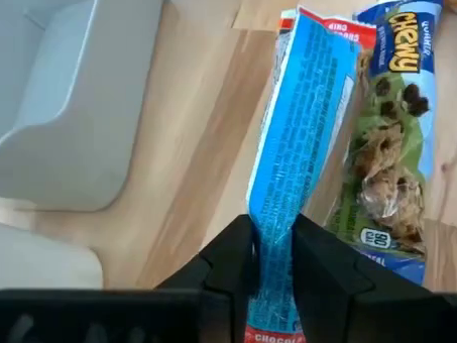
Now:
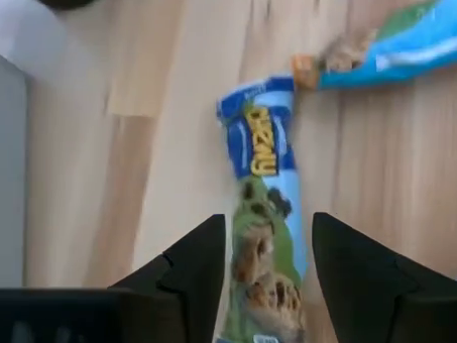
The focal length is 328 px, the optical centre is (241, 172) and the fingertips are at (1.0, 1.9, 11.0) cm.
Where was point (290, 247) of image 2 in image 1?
[419, 148]
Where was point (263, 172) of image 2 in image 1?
[403, 68]
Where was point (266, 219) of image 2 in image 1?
[394, 120]
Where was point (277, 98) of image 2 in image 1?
[426, 7]
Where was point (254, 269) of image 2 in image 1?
[375, 163]
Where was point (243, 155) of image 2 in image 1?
[381, 55]
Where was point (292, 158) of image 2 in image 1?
[432, 63]
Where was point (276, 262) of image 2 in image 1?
[402, 158]
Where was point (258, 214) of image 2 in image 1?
[385, 116]
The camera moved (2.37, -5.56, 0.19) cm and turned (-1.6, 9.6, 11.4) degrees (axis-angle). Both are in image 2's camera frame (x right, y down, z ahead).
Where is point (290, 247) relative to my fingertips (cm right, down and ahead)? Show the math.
Match in image 1: (419, 148)
Lens distortion: small
With the camera's turn undone = (419, 148) rotated by (1.6, -9.6, -11.4) degrees = (346, 114)
Shift in y = 114 - 247 = -133 px
Pixels from centre = 114 - 172 = -58 px
Depth = (focal length · move down - pixels from centre · move ahead) / shift = (328 · (-5.56) - (-58) · 0.19) / (-133) = (-1823.68 - (-11.02)) / (-133) = -1812.66 / (-133) = 13.6 cm
Right of the camera = (x - centre x) · depth / focal length = (290 - 241) · 13.6 / 328 = 2.0 cm
Down from the camera = (y - centre y) · depth / focal length = (247 - 172) · 13.6 / 328 = 3.1 cm
From the fingertips = (right, down, depth) - fingertips = (2.0, 3.1, 13.6) - (1.0, 1.9, 11.0) = (1.0, 1.2, 2.6) cm
Between the fingers? no
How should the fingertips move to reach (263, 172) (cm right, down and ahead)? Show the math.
Match in image 1: (403, 68)
Lens distortion: small
With the camera's turn undone = (403, 68) rotated by (1.6, -9.6, -11.4) degrees = (318, 41)
Shift in y = 41 - 172 = -131 px
Pixels from centre = 41 - 172 = -131 px
Depth = (focal length · move down - pixels from centre · move ahead) / shift = (328 · (-5.56) - (-131) · 0.19) / (-131) = (-1823.68 - (-24.89)) / (-131) = -1798.79 / (-131) = 13.7 cm
Right of the camera = (x - centre x) · depth / focal length = (263 - 241) · 13.7 / 328 = 0.9 cm
Down from the camera = (y - centre y) · depth / focal length = (172 - 172) · 13.7 / 328 = 0.0 cm
From the fingertips = (right, down, depth) - fingertips = (0.9, 0.0, 13.7) - (1.0, 1.9, 11.0) = (-0.1, -1.9, 2.7) cm
Between the fingers? no
